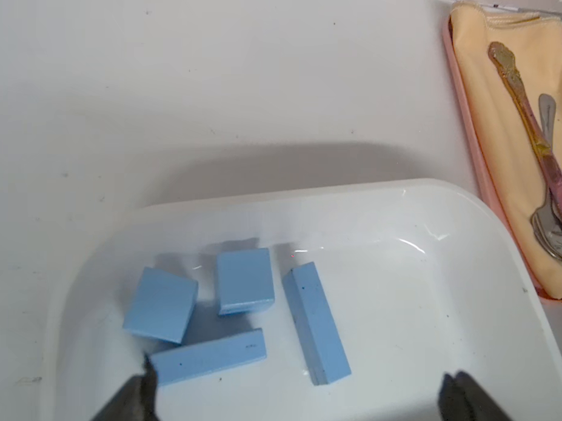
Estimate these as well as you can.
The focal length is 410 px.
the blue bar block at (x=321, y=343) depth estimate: 22.5 cm
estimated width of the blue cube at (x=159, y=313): 3.0 cm
